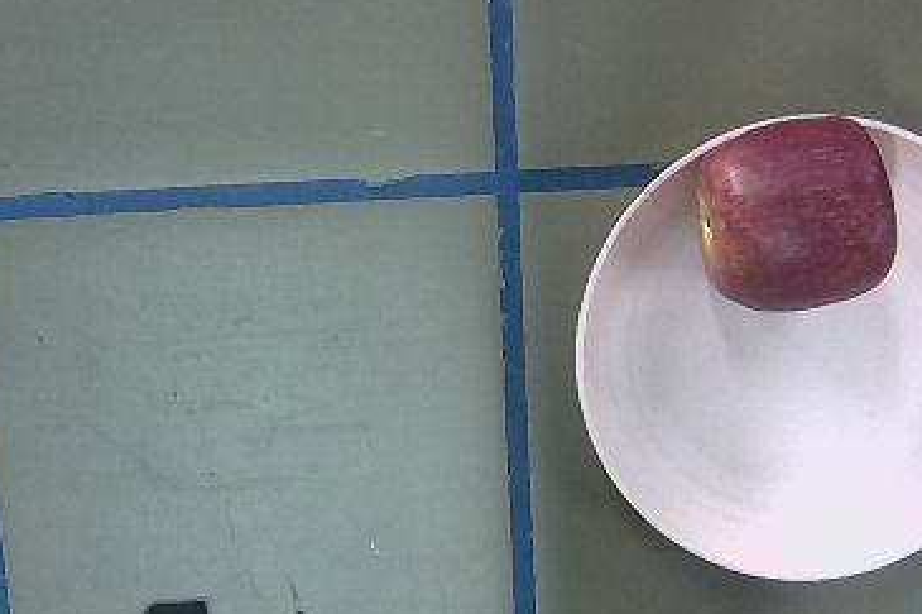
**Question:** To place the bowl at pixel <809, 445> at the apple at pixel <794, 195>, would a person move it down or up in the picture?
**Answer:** Up

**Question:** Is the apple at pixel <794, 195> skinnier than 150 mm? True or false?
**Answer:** True

